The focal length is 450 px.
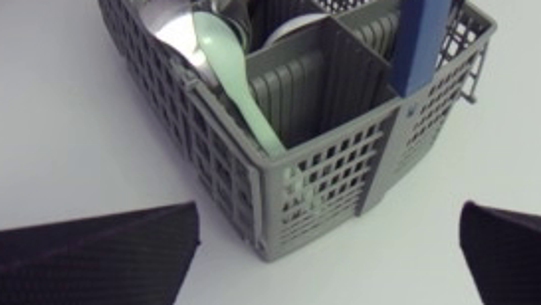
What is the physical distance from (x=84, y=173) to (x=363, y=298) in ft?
0.653

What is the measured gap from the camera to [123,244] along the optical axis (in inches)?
2.95

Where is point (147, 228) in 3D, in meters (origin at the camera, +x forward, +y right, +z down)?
(0.084, -0.024, 0.015)

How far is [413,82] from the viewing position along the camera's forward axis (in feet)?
0.555

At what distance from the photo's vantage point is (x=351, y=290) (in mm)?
251

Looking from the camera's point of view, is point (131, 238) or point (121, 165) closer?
point (131, 238)

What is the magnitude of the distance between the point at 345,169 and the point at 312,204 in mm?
25

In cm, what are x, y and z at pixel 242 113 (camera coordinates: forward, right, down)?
(20.9, -1.3, -1.8)

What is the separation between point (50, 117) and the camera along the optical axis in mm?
321

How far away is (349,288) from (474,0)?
32.5cm

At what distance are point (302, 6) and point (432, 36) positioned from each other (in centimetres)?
8.3

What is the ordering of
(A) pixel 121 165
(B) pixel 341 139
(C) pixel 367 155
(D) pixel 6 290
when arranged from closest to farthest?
1. (D) pixel 6 290
2. (B) pixel 341 139
3. (C) pixel 367 155
4. (A) pixel 121 165

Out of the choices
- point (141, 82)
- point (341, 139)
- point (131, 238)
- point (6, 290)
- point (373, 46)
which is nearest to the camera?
point (6, 290)

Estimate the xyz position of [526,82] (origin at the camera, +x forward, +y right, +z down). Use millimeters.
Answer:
(345, 222, -58)

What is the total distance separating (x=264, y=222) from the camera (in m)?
0.200

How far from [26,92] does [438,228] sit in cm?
33.1

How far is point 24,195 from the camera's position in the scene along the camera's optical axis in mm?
283

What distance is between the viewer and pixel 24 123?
317 mm

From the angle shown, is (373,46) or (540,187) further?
(540,187)

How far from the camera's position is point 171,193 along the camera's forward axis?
28.8 centimetres

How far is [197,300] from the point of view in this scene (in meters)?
0.249

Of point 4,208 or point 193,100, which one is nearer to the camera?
point 193,100

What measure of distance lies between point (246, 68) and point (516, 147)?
0.733ft
